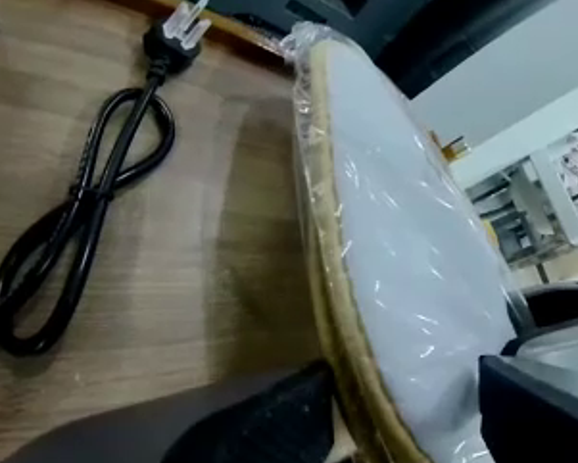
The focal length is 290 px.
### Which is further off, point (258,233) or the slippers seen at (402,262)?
point (258,233)

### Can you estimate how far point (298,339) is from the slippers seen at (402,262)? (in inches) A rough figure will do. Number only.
3

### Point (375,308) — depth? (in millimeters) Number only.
96

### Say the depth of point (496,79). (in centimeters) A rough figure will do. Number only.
49

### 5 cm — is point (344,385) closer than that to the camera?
no

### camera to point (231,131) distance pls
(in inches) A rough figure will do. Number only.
7

